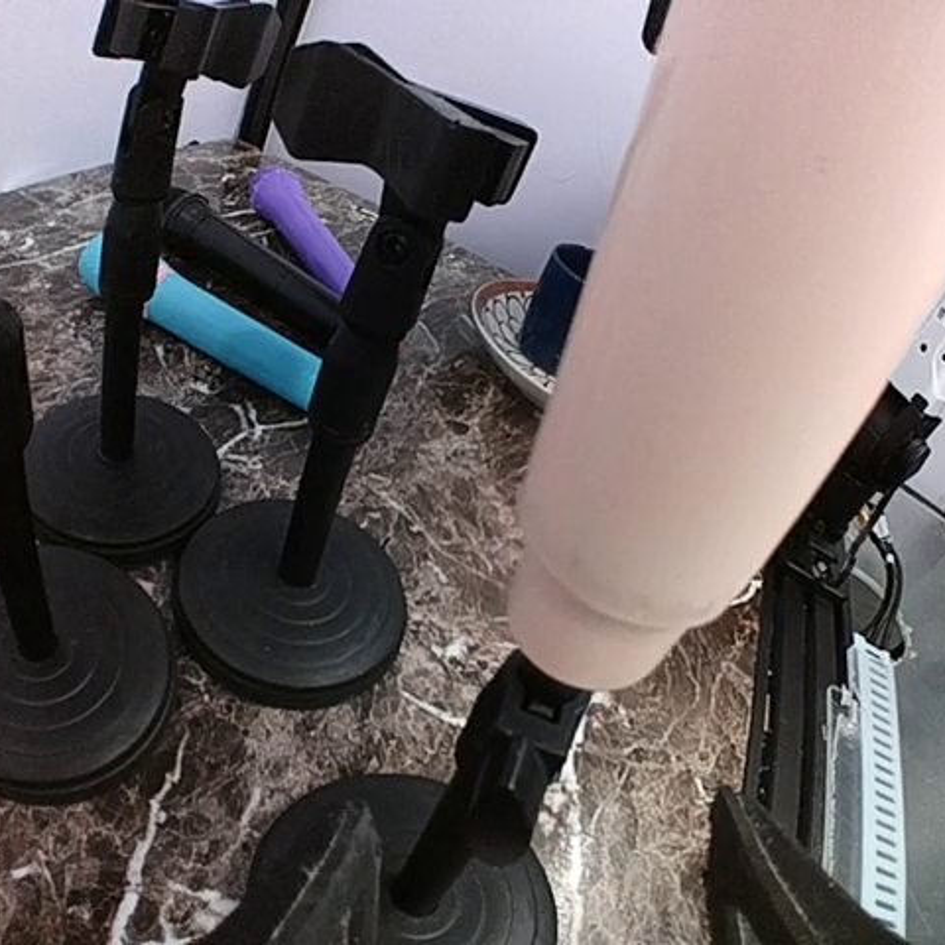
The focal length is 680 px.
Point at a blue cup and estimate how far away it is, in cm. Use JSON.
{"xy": [550, 315], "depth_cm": 50.9}
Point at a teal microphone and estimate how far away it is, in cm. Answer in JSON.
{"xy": [186, 310], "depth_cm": 37.4}
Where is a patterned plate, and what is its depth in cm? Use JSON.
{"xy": [501, 300], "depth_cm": 55.8}
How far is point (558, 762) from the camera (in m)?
0.115
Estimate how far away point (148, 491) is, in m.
0.283
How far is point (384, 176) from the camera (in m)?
0.166
